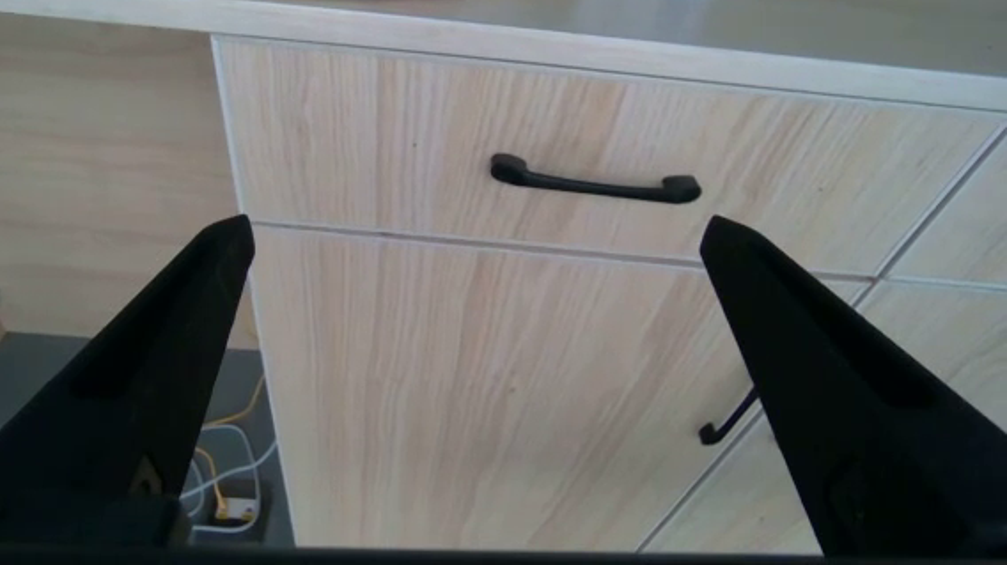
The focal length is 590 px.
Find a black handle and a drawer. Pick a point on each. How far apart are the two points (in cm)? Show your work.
Black handle: at (678, 192), depth ≈ 35.4 cm
Drawer: at (371, 131), depth ≈ 34.5 cm
Difference across the image ≈ 18.5 cm
Depth difference = 35.4 - 34.5 = 0.9 cm
Distance = sqrt(difference across the image^2 + depth difference^2) = sqrt(18.5^2 + 0.9^2) = 18.5 cm
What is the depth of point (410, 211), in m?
0.385
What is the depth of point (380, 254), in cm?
41.2
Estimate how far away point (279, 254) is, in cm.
41.5
